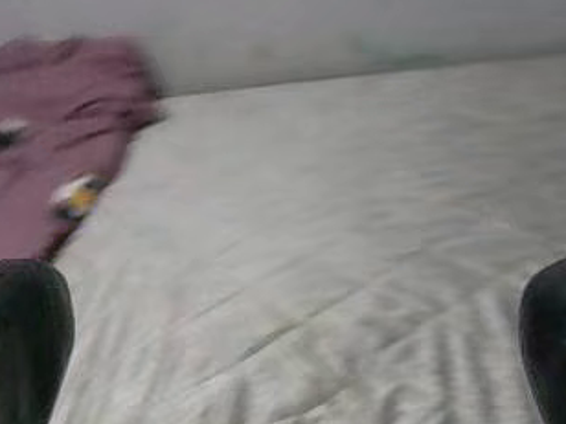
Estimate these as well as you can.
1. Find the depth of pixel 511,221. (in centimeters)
88.6 centimeters
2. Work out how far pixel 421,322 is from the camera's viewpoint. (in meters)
0.741 meters
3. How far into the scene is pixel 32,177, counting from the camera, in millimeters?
1137 millimeters
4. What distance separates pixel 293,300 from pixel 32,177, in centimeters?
53.6 centimeters
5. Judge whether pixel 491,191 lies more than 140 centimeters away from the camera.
no
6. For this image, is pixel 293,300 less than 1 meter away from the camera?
yes
